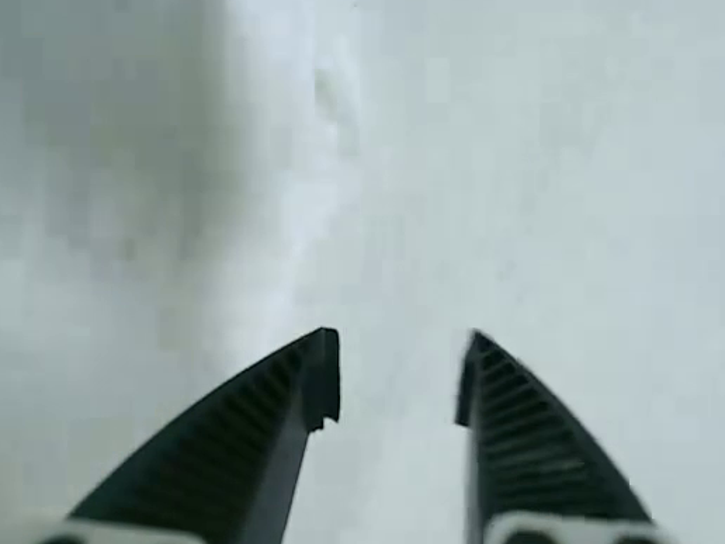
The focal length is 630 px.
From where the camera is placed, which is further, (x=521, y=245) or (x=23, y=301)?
(x=521, y=245)

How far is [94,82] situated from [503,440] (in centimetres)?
15.9

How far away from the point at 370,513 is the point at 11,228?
0.481ft

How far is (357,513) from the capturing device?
0.724ft

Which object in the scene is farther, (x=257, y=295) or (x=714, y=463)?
(x=714, y=463)

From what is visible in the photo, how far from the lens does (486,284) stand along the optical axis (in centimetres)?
22.5

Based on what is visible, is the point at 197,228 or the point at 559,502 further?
the point at 197,228

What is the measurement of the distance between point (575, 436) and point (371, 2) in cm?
15.9

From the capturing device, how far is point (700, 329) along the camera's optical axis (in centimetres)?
24.9

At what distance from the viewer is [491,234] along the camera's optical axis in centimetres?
22.4

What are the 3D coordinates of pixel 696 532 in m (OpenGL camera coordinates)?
(0.135, -0.105, -0.257)

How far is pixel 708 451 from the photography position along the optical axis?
0.836 ft

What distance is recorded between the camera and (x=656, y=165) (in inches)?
9.36

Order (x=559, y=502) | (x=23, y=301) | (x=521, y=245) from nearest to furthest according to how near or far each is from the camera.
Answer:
1. (x=559, y=502)
2. (x=23, y=301)
3. (x=521, y=245)

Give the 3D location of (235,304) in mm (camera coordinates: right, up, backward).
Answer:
(-41, -10, -205)

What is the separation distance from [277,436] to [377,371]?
11.8 centimetres

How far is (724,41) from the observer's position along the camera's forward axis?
0.24 m

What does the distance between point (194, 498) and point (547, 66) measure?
7.57 inches

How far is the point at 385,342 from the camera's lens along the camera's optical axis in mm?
218

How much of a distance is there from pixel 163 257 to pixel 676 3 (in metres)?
0.20

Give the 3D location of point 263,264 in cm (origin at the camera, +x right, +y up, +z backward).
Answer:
(-3.2, 0.2, -20.6)

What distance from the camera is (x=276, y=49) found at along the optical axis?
20.1 centimetres

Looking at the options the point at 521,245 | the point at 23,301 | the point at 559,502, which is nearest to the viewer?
the point at 559,502
